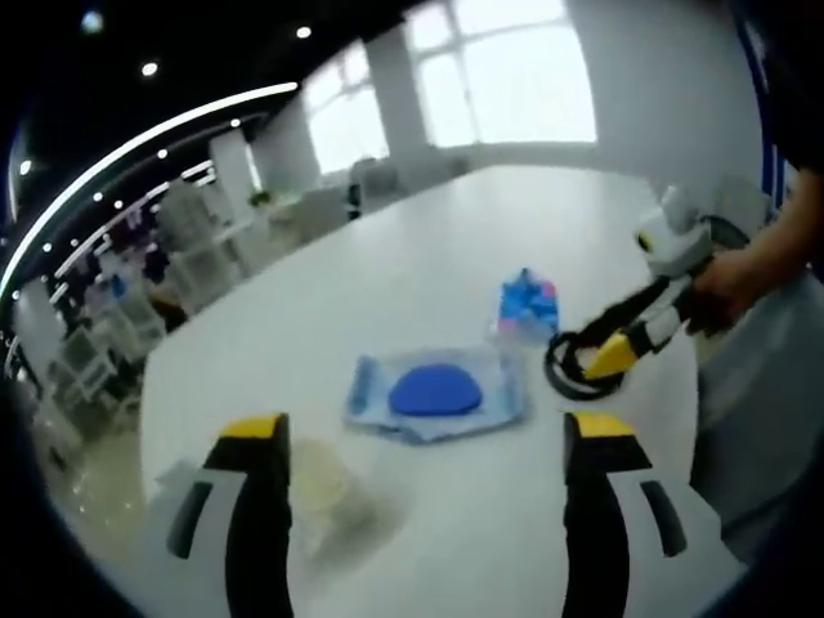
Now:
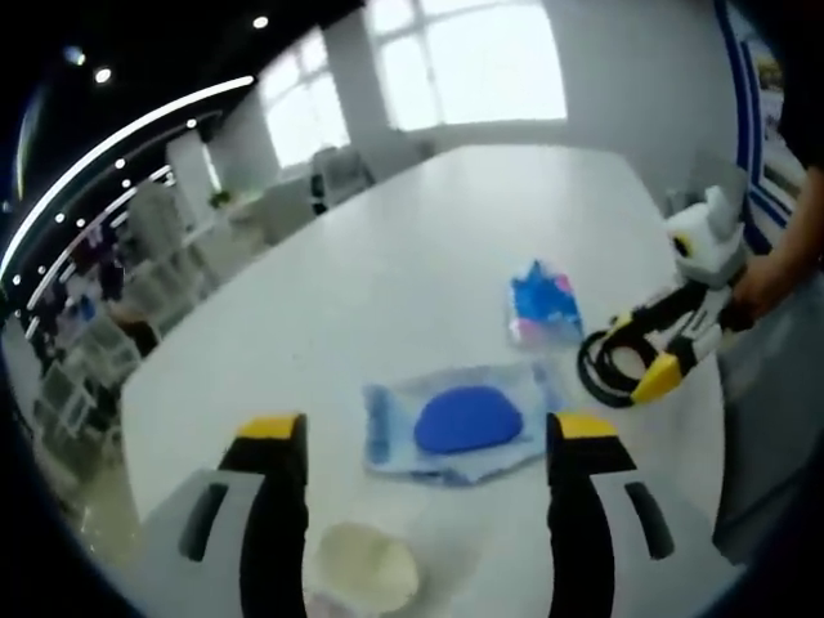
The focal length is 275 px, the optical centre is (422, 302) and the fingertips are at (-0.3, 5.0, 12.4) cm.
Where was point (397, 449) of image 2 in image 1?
[372, 406]
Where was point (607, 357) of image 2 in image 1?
[572, 353]
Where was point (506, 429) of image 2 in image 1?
[466, 402]
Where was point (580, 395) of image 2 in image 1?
[539, 384]
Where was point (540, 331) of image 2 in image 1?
[514, 327]
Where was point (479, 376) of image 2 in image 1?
[453, 358]
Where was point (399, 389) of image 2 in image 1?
[385, 361]
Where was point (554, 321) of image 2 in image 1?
[527, 318]
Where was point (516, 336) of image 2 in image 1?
[494, 330]
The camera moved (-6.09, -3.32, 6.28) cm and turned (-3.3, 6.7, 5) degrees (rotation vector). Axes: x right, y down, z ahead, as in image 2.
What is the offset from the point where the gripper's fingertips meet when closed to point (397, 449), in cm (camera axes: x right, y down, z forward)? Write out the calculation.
Same point in image 1: (372, 406)
Lens distortion: too large to triangulate
Estimated depth ~ 24.8 cm
Right of the camera ~ -2.6 cm
Down from the camera ~ 14.9 cm
From the fingertips = (right, down, depth) - fingertips = (-2.6, 14.9, 24.8) - (-0.3, 5.0, 12.4) = (-2.3, 9.9, 12.4) cm
Between the fingers? no
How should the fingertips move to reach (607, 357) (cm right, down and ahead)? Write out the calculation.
Same point in image 1: (572, 353)
Lens distortion: too large to triangulate
Estimated depth ~ 27.0 cm
Right of the camera ~ 22.1 cm
Down from the camera ~ 6.6 cm
From the fingertips = (right, down, depth) - fingertips = (22.1, 6.6, 27.0) - (-0.3, 5.0, 12.4) = (22.4, 1.6, 14.6) cm
Between the fingers? no
